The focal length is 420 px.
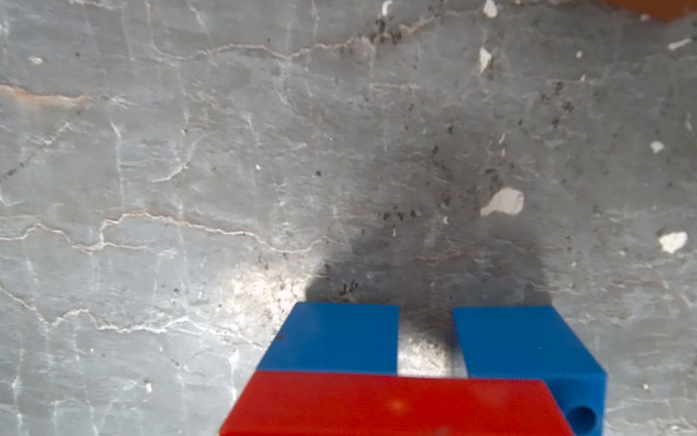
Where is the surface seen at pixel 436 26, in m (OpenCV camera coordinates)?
(0.025, -0.049, 0.116)

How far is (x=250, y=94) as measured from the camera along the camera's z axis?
12.8cm

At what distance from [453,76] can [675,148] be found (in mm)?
67

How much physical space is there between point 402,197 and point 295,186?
0.032m

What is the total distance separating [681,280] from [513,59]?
0.265 feet

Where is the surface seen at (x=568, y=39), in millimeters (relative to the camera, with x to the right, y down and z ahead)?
(61, -46, 111)

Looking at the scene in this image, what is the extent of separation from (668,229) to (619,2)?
62 millimetres

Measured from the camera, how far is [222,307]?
0.465ft

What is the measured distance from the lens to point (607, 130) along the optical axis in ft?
0.373

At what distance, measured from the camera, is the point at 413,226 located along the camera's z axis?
0.418ft

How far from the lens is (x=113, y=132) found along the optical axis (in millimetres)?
136

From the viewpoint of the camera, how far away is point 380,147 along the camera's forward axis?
0.125 metres

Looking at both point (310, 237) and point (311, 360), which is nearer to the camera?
point (311, 360)

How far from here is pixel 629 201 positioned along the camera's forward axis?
0.116 meters

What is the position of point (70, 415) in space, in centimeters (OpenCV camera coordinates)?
(-9.4, 6.4, 15.8)

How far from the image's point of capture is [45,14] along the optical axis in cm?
13.3

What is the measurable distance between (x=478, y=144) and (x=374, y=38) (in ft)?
0.132

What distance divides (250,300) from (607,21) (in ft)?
0.424

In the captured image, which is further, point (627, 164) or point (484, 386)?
point (627, 164)

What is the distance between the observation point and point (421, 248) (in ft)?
0.421
